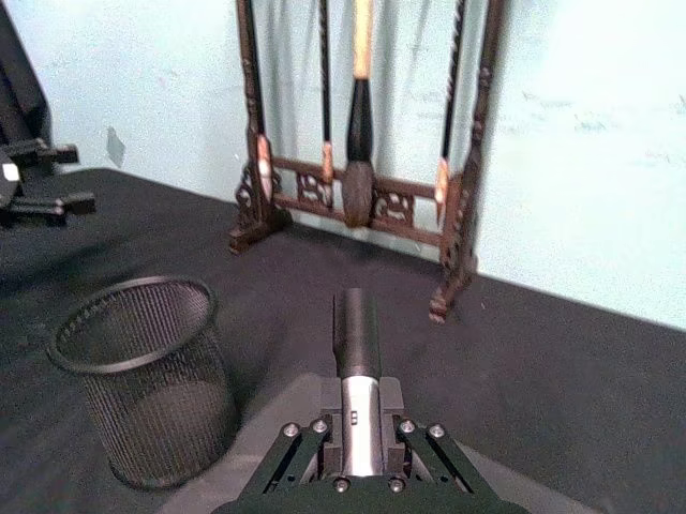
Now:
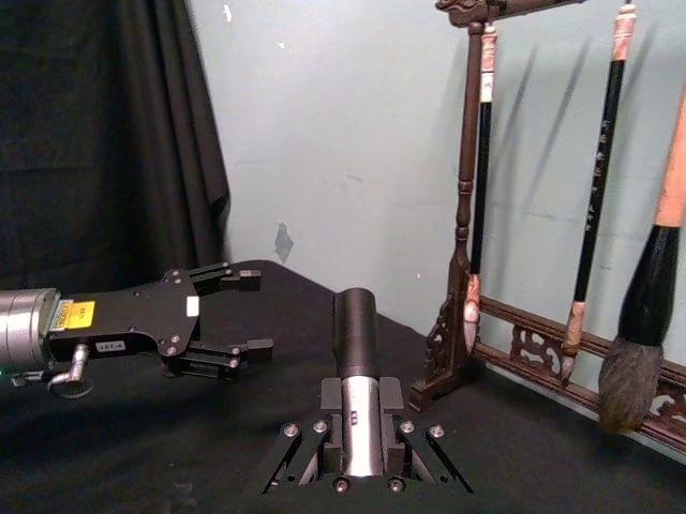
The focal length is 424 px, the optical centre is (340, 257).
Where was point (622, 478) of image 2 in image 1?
[370, 266]
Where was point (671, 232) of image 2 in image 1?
[364, 83]
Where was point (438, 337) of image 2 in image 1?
[245, 193]
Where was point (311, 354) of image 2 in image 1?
[148, 231]
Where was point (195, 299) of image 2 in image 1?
[13, 167]
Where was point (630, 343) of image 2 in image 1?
[351, 162]
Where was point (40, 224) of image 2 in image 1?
out of view
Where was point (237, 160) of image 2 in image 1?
[46, 61]
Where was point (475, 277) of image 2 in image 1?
[263, 138]
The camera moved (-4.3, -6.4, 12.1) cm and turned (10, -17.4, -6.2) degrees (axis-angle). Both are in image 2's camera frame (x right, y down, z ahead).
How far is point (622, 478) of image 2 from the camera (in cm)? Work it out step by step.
In image 1: (370, 266)
Lens distortion: small
Corrected for the turn = (370, 266) rotated by (-10, 17.4, 6.2) degrees = (503, 356)
Disparity in y = 356 − 478 = -122 px
Pixels from centre = 356 − 257 = 99 px
Depth = (focal length × move down − pixels from centre × move ahead) ÷ disparity = (424 × (-6.4) − 99 × 12.1) ÷ (-122) = (-2713.6 − 1197.9) ÷ (-122) = -3911.5 ÷ (-122) = 32.1 cm
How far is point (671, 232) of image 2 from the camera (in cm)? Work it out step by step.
In image 1: (364, 83)
Lens distortion: small
Corrected for the turn = (364, 83) rotated by (-10, 17.4, 6.2) degrees = (510, 166)
Disparity in x = 510 − 671 = -161 px
Pixels from centre = 510 − 340 = 170 px
Depth = (focal length × move right − pixels from centre × move ahead) ÷ disparity = (424 × (-4.3) − 170 × 12.1) ÷ (-161) = (-1823.2 − 2057) ÷ (-161) = -3880.2 ÷ (-161) = 24.1 cm
